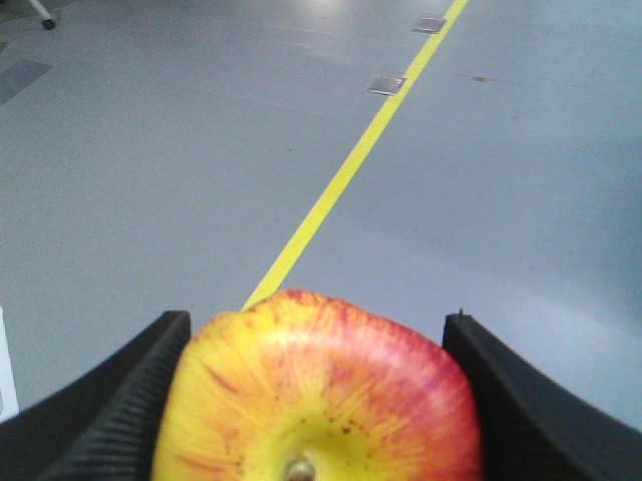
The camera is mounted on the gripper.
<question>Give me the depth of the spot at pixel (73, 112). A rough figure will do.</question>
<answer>About 7 ft</answer>
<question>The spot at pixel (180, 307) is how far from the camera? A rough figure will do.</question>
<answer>About 4 ft</answer>
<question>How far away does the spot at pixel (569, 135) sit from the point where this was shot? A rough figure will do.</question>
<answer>About 5 ft</answer>
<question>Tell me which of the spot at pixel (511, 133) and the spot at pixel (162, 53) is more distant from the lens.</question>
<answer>The spot at pixel (162, 53)</answer>
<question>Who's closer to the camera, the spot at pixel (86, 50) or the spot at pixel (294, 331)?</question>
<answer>The spot at pixel (294, 331)</answer>
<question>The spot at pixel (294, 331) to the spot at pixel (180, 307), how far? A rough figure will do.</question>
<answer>About 4 ft</answer>
